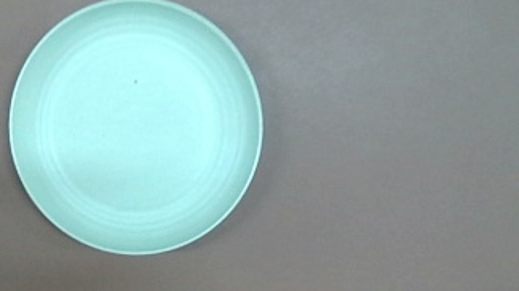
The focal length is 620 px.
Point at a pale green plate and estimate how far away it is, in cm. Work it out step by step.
Position in the image: (134, 123)
Opposite edges: (45, 35), (226, 216)
Size in pixels = sqrt((226 - 45)^2 + (216 - 35)^2) = 256 px
Actual size: about 22.7 cm
Depth = focal length * actual size / size in pixels = 620 * 22.7 / 256 = 55.0 cm
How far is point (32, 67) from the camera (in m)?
0.546
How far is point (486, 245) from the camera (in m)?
0.598
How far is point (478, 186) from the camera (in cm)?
58.6
